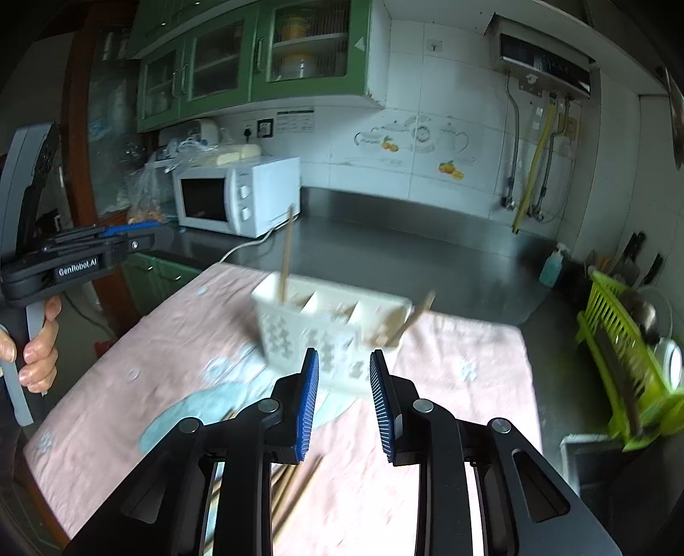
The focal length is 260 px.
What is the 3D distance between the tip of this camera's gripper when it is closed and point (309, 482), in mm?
232

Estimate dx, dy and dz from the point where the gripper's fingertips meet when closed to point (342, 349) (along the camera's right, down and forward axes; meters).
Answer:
(0.000, 0.035, 0.188)

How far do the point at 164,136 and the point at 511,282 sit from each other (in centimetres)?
164.1

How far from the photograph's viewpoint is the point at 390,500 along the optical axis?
9.26 inches

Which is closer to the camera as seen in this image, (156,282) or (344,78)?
(344,78)

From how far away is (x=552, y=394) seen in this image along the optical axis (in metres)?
0.362

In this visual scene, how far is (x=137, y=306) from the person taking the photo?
1.093 meters

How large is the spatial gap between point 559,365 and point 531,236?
24.31 inches

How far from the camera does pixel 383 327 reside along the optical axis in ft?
1.160

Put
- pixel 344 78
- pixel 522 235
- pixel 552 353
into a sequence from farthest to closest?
pixel 522 235 > pixel 344 78 > pixel 552 353

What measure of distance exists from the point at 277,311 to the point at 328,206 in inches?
32.90

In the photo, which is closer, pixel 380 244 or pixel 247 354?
pixel 247 354

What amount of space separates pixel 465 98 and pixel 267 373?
1.037 m

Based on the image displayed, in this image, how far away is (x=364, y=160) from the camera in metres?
0.938

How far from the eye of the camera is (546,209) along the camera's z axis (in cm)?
75.3

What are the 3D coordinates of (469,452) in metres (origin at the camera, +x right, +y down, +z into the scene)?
(0.039, 0.049, 0.062)

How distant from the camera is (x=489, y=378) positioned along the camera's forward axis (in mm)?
394

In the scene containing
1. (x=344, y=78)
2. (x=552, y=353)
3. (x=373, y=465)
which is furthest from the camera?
(x=344, y=78)

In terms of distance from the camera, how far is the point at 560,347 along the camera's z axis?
1.550 ft

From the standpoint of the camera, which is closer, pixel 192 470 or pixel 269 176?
pixel 192 470

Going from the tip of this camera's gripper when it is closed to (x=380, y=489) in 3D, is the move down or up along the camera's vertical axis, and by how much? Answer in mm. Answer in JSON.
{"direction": "down", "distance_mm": 203}

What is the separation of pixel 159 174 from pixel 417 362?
1274 mm

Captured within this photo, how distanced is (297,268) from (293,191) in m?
0.428

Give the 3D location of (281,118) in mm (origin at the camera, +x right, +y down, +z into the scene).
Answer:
(-251, -731, 924)

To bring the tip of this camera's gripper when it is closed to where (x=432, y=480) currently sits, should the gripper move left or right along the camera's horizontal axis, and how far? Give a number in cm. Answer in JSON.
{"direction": "right", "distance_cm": 2.1}

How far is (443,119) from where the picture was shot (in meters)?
0.756

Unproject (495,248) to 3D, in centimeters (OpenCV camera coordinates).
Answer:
(61.6, -17.1, 91.4)
